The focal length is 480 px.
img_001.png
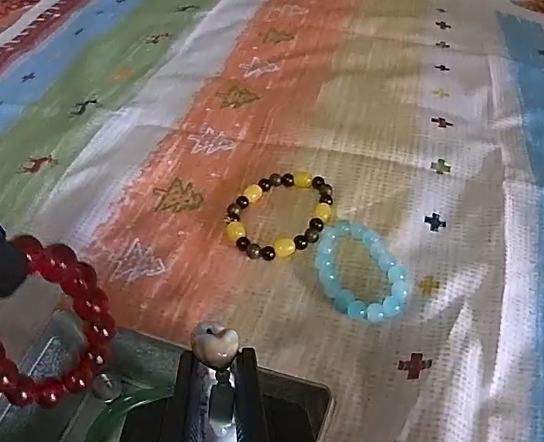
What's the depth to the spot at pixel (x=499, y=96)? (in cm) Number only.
43.7
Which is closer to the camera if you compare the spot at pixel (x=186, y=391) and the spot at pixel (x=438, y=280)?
spot at pixel (x=186, y=391)
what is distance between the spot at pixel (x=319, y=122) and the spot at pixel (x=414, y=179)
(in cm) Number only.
10.2
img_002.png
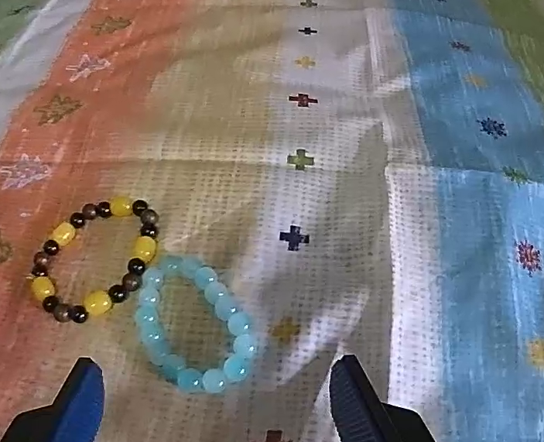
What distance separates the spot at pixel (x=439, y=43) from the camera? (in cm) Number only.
39.6
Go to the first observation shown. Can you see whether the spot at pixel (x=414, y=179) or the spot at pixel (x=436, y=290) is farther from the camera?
spot at pixel (x=414, y=179)
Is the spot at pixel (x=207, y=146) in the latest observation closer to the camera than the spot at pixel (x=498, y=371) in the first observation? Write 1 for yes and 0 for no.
0
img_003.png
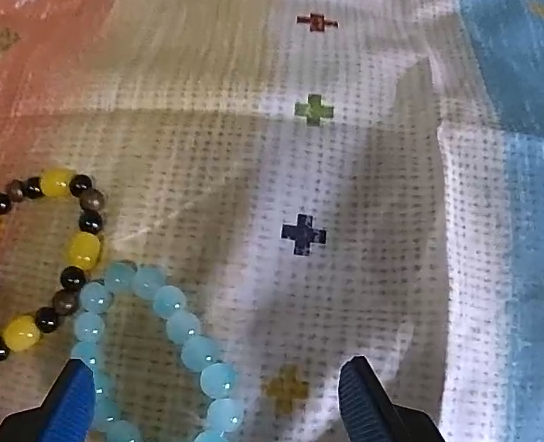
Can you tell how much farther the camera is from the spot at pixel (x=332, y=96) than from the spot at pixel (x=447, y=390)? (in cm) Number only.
5.9
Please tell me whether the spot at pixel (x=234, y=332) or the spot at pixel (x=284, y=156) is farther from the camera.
spot at pixel (x=284, y=156)
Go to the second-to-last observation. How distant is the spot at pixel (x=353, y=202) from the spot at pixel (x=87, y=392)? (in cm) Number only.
20.4
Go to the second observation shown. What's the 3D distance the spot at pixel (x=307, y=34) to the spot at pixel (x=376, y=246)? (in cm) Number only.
22.9
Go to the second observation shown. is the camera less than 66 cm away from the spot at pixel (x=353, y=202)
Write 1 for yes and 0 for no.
1
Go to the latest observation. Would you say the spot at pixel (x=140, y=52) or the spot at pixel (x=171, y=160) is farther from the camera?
spot at pixel (x=140, y=52)
